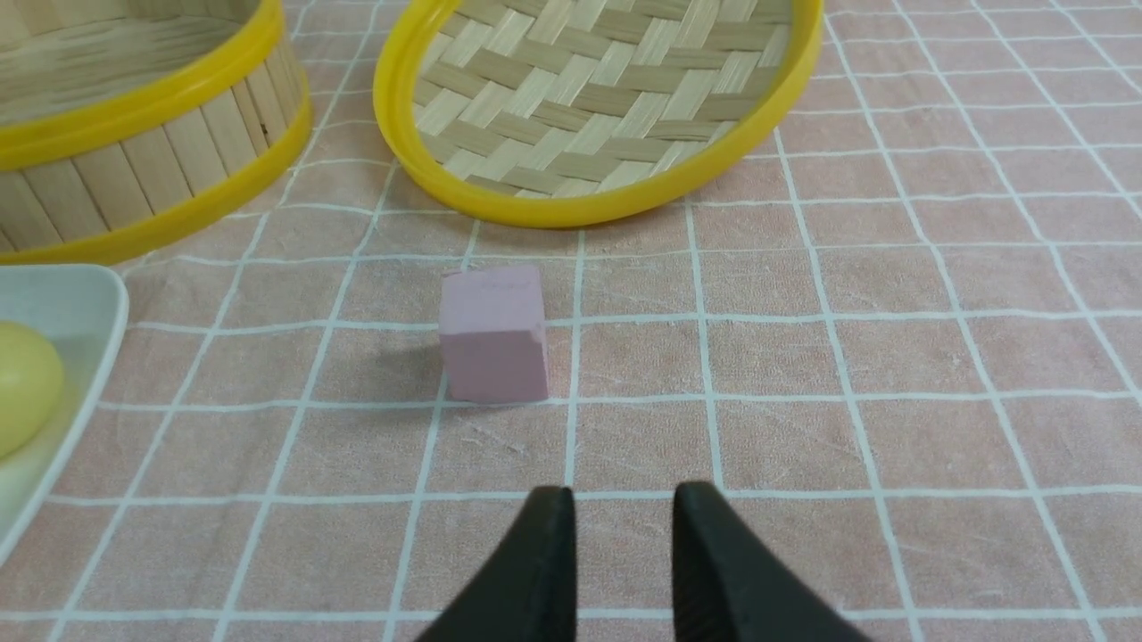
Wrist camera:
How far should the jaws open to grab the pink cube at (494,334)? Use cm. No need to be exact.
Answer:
3 centimeters
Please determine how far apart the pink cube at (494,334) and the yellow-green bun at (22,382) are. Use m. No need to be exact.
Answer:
0.15 meters
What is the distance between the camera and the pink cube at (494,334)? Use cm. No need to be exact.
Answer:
26 centimeters
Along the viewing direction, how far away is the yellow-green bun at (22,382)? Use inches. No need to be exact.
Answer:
10 inches
